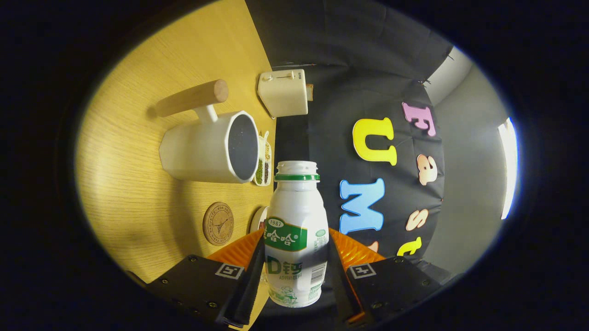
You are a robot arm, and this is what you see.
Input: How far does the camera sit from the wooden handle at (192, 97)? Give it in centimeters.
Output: Around 8.2 cm
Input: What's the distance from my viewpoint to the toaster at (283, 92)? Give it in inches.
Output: Around 16.2 in
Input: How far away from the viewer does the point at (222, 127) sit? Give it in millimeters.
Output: Around 107 mm
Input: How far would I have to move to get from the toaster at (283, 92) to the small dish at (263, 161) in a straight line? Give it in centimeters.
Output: Around 26.1 cm
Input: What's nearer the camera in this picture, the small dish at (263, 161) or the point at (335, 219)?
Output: The small dish at (263, 161)
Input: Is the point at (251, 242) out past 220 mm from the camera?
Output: No
